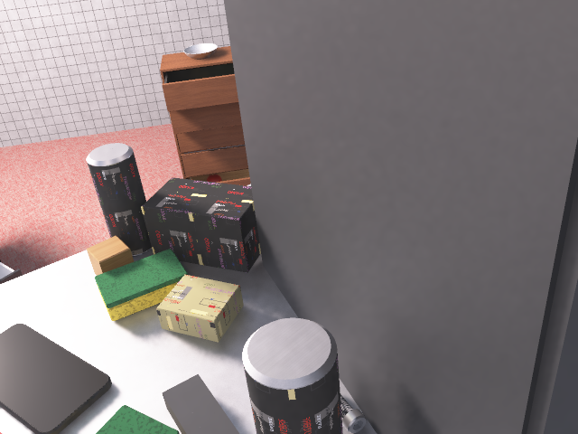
[request] Work out how far the cube located at [109, 255] is from the camera's viewpoint. Give it in m. Digits only.
[reply] 0.666
[request] Determine whether the box located at [200, 307] is positioned at a distance of less than 1 meter from the camera.
[reply] Yes
[request] Which is nearest the camera out of the can located at [120, 194] and the spot at pixel [471, 410]?
[reply] spot at pixel [471, 410]
[request] closest to cam between the spot at pixel [559, 31] and the sponge located at [139, 284]?
[reply] spot at pixel [559, 31]
[request] Please determine how far apart the sponge located at [139, 284] and the spot at pixel [348, 395] are. Give it in m. Digits only.
[reply] 0.260
